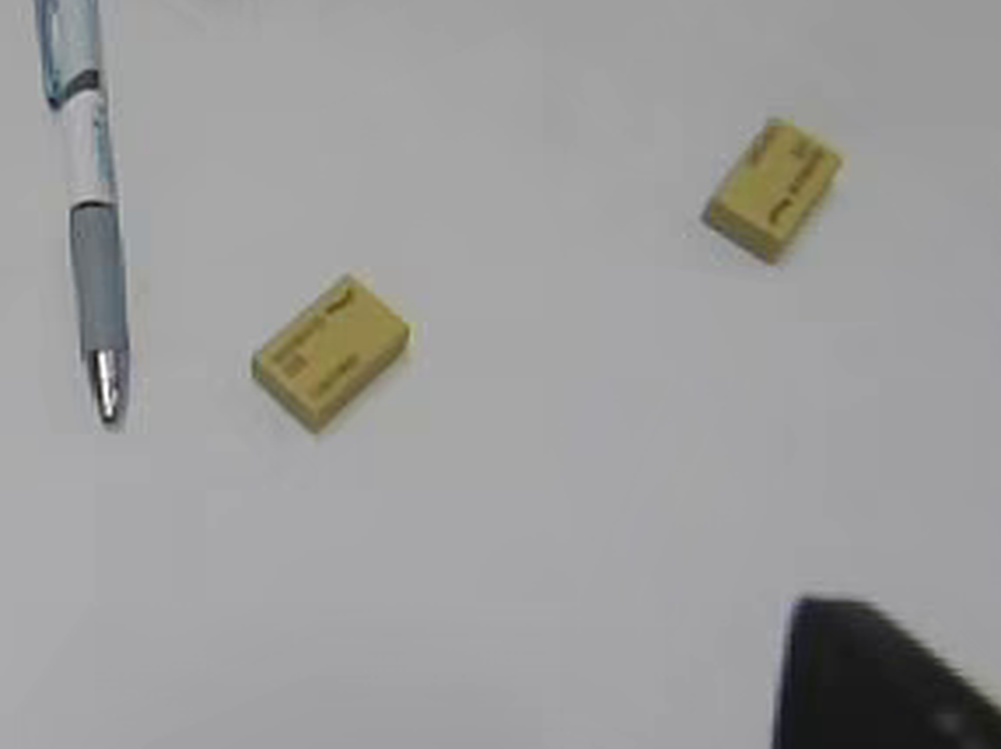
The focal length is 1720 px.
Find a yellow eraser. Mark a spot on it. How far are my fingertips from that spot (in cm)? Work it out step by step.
Where the fingertips would meet: at (351, 707), depth ≈ 12.0 cm
Yellow eraser: at (323, 358), depth ≈ 39.0 cm
Ahead = object depth - fingertip depth = 39.0 - 12.0 = 27.0 cm
Right of the fingertips ≈ -0.1 cm
Down from the fingertips ≈ -0.8 cm
Distance = sqrt(ahead^2 + right^2 + down^2) = sqrt(27.0^2 + (-0.1)^2 + (-0.8)^2) = 27.0 cm
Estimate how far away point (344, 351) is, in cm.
39.1
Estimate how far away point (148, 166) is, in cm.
42.8
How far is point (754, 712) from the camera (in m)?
0.366
